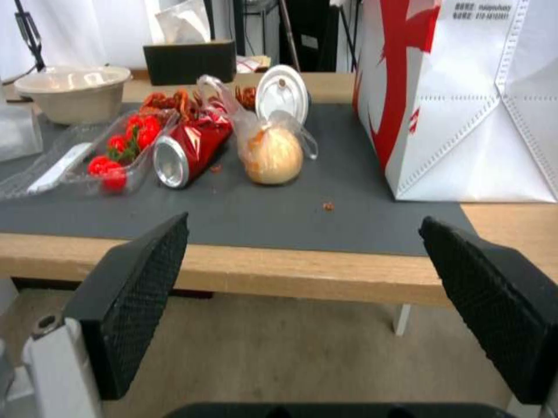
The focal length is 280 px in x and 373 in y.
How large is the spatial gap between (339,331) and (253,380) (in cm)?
38.6

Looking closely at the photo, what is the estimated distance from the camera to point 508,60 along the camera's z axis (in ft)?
0.939

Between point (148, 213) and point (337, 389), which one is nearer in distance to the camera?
point (148, 213)

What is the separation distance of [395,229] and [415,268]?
0.051 meters

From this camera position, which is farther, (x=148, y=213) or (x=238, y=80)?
(x=238, y=80)

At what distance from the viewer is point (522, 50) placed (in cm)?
28.2

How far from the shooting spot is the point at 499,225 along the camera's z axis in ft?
1.030

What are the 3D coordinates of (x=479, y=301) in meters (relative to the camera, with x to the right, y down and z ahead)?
(0.064, 0.022, 0.089)

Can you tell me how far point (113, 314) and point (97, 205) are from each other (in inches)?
14.05

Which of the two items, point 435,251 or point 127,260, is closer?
point 127,260

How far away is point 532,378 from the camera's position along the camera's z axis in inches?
2.84

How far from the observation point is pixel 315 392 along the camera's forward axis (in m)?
1.019

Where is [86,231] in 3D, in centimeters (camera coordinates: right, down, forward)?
(-22.7, 1.9, 32.8)

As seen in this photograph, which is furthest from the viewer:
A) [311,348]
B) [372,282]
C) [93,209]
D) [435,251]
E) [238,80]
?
[311,348]

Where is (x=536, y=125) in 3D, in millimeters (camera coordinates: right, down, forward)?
(285, -70, 309)

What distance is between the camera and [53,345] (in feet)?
0.197

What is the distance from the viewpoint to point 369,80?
0.411 metres

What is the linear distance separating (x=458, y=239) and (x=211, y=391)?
1.098m

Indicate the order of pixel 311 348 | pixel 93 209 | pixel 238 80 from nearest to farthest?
pixel 93 209
pixel 238 80
pixel 311 348

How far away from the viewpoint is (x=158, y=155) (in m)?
0.375

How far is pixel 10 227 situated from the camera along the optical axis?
336 mm

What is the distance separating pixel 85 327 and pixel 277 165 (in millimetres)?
314

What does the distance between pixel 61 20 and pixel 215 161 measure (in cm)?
76.7
